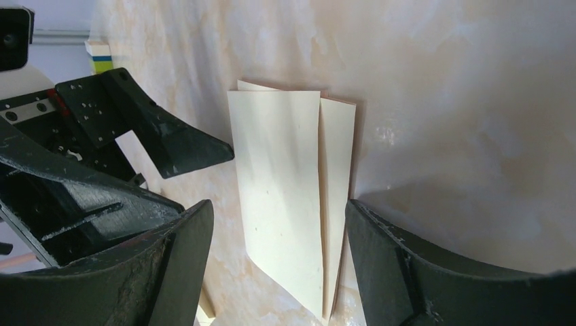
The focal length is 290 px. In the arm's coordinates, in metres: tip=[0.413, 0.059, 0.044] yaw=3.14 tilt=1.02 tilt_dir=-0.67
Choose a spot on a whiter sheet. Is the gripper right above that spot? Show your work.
Whiter sheet: pixel (274, 117)
Where the gripper would land: (322, 191)
Gap right in the image ≈ -0.043 m
Gap up in the image ≈ 0.037 m
Image right, in the arm's axes = (cos(yaw), sin(yaw)) = (cos(3.14), sin(3.14)) = (-1.000, 0.002)
Image up, in the arm's axes = (-sin(yaw), cos(yaw)) = (-0.002, -1.000)
Move = gap right × image right + gap up × image up = -0.043 × (-1.000, 0.002) + 0.037 × (-0.002, -1.000) = (0.043, -0.037) m
Goal = tip + move = (0.413, 0.059) + (0.043, -0.037) = (0.456, 0.022) m
Length of the move = √(0.043² + (-0.037)²) = 0.057 m
Lined up (within 0.02 m)? 0.057 ≥ 0.02, so no
